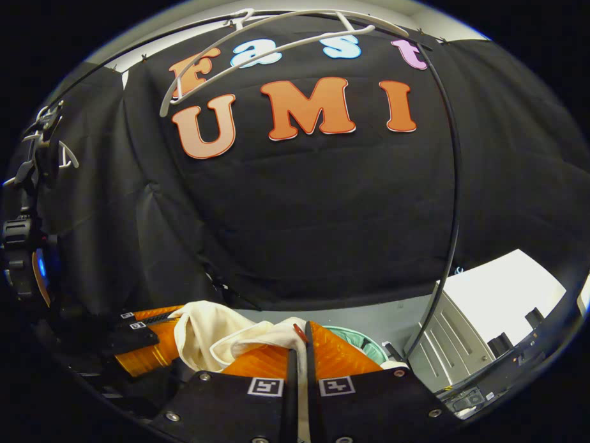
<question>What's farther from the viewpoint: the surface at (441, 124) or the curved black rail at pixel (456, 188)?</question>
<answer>It's the surface at (441, 124).</answer>
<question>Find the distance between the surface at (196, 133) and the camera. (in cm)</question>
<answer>Roughly 75.9 cm from the viewpoint.</answer>
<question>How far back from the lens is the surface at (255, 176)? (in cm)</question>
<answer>84.9 cm from the camera.</answer>
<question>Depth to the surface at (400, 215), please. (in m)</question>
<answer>0.911 m.</answer>
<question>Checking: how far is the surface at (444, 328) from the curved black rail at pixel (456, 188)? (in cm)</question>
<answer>Close to 53.4 cm.</answer>
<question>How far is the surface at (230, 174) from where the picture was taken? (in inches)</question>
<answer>Its depth is about 33.0 in.</answer>
